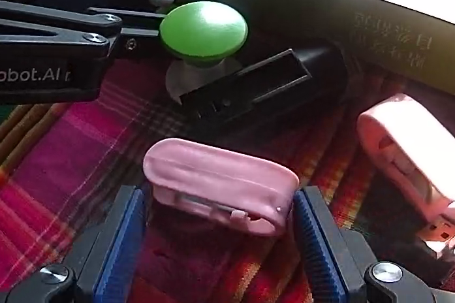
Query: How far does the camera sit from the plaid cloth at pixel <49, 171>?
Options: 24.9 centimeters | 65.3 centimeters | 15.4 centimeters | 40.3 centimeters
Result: 15.4 centimeters
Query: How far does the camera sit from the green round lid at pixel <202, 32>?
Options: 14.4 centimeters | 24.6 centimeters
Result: 14.4 centimeters
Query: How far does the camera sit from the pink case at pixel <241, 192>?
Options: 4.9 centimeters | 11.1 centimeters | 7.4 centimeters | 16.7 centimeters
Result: 11.1 centimeters
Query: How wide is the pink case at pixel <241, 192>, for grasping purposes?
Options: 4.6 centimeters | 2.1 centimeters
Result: 2.1 centimeters
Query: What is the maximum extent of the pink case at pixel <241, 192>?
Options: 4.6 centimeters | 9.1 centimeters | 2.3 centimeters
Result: 4.6 centimeters
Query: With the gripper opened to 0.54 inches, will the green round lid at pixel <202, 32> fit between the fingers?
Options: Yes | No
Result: No
